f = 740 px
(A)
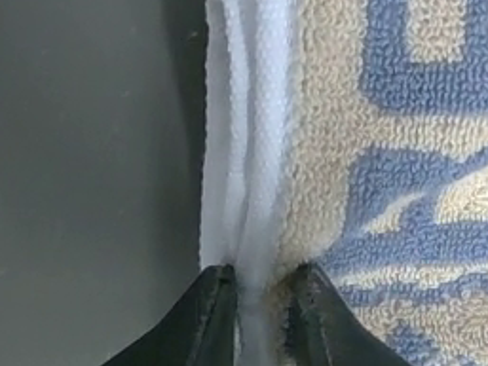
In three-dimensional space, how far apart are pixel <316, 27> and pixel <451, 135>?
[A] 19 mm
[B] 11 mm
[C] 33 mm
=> C
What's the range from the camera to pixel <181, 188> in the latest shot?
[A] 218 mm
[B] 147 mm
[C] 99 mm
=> B
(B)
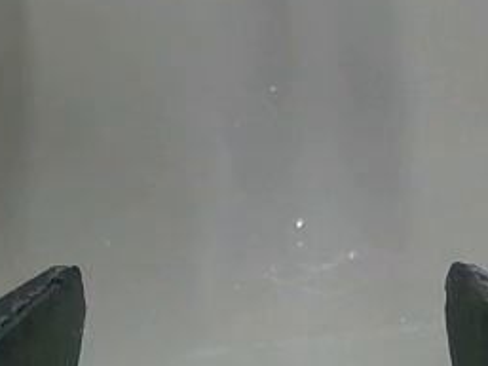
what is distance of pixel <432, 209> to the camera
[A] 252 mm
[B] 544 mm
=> A
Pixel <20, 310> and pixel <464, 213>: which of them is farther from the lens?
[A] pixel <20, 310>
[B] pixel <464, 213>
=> B
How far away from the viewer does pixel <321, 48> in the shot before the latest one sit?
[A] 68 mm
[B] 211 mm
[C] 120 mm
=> C
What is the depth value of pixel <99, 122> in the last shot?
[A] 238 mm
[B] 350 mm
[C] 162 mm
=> A
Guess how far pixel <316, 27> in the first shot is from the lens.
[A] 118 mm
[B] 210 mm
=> A
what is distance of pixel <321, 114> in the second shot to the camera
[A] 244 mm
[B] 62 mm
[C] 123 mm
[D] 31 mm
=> A
